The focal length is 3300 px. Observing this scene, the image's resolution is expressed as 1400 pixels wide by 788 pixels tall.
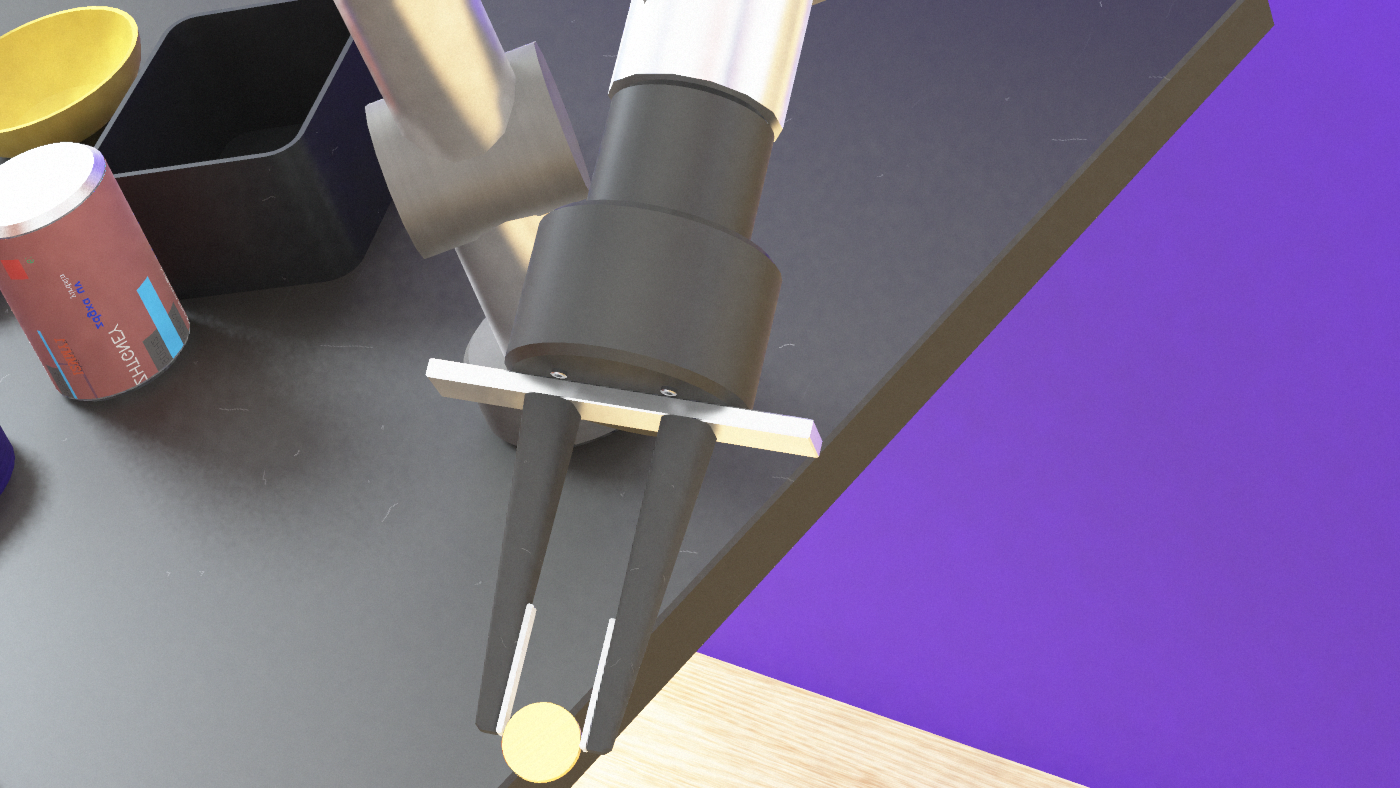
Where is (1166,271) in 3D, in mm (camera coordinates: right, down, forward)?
(285, -75, 2018)

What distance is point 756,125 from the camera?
1.000 meters

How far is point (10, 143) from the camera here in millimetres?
1805

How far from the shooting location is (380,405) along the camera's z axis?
5.074ft

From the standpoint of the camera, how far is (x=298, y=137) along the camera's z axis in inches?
63.22

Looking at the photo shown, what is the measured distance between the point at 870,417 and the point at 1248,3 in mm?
311

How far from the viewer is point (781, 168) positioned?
1593 millimetres

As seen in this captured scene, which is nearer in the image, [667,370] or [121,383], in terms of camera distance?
[667,370]

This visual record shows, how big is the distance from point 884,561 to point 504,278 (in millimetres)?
1061

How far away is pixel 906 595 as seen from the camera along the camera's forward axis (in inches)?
97.27

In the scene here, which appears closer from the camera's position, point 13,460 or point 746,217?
point 746,217

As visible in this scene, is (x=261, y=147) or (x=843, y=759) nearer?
(x=261, y=147)

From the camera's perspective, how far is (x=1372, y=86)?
5.897ft

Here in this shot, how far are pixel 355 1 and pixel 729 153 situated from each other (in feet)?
1.215

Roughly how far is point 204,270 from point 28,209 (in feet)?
0.387

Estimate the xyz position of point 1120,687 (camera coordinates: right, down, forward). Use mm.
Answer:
(301, 210, 2363)

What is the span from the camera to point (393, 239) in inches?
65.25

